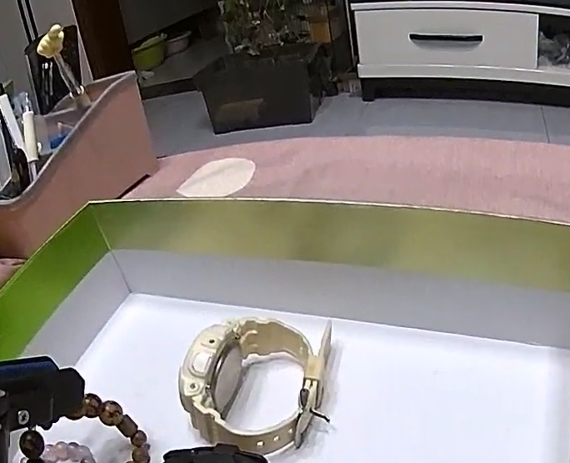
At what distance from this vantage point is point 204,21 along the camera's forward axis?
362.2 centimetres

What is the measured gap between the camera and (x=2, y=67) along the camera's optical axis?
2646 mm

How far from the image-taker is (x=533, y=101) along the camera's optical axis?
5.290ft

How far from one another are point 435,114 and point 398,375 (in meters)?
1.54

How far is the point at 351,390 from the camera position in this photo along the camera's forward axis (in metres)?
0.23

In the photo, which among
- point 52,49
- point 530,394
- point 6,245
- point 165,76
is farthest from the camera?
point 165,76

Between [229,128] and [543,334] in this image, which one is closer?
[543,334]

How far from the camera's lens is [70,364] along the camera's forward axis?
0.926 feet

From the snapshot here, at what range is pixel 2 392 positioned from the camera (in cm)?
14.7

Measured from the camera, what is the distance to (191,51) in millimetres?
3386

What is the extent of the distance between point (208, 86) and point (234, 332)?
166.3 centimetres

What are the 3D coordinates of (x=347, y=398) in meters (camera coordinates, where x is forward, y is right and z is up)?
(0.225, 0.028, -0.076)

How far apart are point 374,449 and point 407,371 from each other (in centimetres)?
4.5

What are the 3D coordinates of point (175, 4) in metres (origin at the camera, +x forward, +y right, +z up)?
(3.259, -0.795, 1.586)

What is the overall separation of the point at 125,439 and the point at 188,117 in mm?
2028

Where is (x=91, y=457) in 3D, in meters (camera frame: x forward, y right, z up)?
(0.222, -0.100, -0.103)

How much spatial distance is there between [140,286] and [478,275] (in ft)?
0.69

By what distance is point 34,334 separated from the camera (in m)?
0.26

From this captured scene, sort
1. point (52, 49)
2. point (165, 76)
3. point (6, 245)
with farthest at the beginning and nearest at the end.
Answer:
point (165, 76)
point (6, 245)
point (52, 49)

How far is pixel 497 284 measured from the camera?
0.706ft

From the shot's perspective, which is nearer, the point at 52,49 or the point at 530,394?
the point at 530,394

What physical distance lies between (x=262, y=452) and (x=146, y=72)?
314.5 centimetres

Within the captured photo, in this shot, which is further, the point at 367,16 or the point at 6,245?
the point at 367,16
